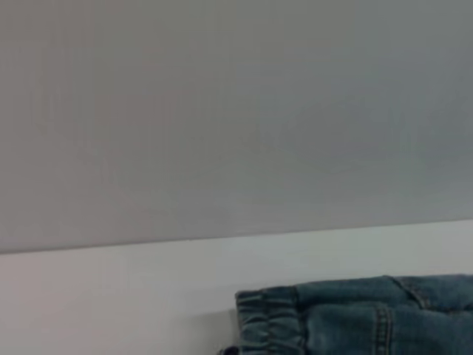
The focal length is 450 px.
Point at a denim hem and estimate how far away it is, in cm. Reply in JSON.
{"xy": [271, 328], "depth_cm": 26.9}
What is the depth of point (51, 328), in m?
0.320
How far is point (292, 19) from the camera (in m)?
0.302
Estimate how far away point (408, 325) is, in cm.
27.8
